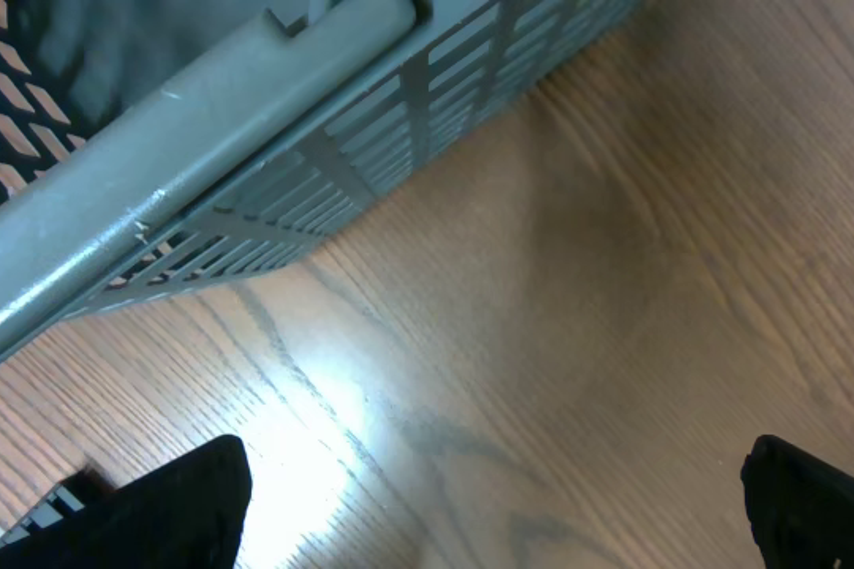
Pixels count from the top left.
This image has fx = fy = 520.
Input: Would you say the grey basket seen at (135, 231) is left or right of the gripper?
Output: left
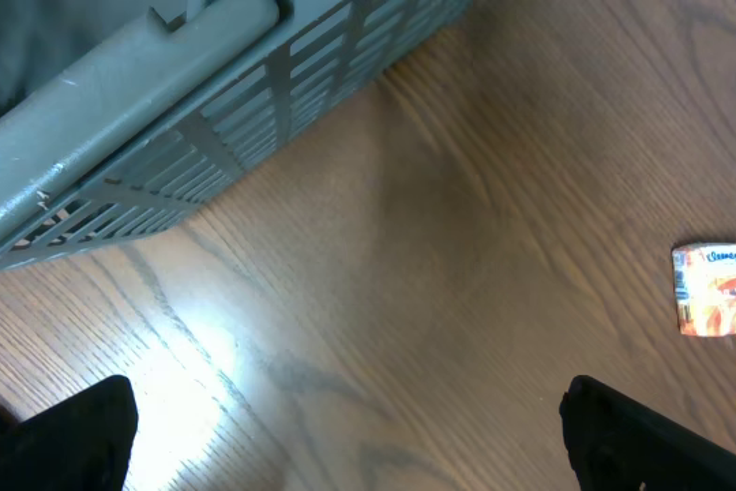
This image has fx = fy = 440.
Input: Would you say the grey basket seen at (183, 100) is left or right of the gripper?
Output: left
